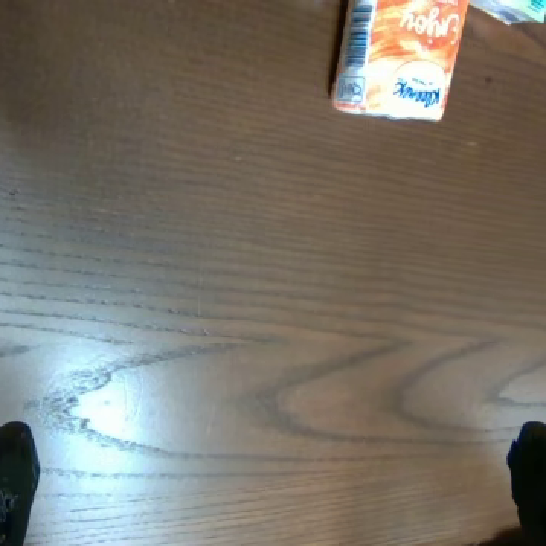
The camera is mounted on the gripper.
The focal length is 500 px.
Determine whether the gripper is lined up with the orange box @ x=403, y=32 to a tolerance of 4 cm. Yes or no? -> No.
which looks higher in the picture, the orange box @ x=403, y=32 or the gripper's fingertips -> The orange box @ x=403, y=32.
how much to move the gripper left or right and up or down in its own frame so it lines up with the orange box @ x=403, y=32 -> Right: 6.1 cm, up: 7.3 cm.
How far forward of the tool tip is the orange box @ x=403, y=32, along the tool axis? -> Approx. 17.5 cm.
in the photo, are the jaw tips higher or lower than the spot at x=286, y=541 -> Higher.
